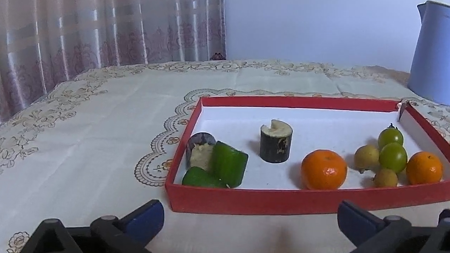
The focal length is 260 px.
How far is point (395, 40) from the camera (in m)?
0.992
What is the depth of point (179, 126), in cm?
36.2
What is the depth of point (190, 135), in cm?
30.0
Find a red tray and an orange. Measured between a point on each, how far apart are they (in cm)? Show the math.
Red tray: pixel (347, 123), depth ≈ 36.6 cm
Orange: pixel (324, 170), depth ≈ 23.0 cm
Offset in the image plane ≈ 8.9 cm
Depth offset = 36.6 - 23.0 = 13.6 cm
Distance = √(offset in the image plane² + depth offset²) = √(8.9² + 13.6²) = 16.3 cm
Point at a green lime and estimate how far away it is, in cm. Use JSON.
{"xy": [393, 157], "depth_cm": 25.5}
